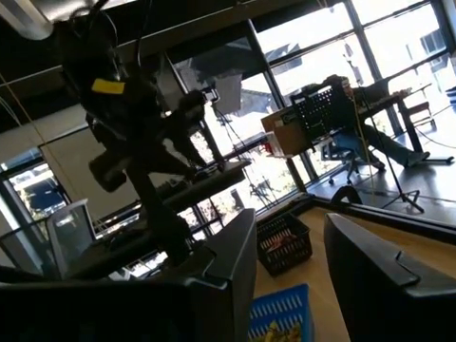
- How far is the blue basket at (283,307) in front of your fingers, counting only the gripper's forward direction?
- about 21.4 cm
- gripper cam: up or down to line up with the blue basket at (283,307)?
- down
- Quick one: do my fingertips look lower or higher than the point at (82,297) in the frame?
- higher
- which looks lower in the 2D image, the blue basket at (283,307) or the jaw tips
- the blue basket at (283,307)
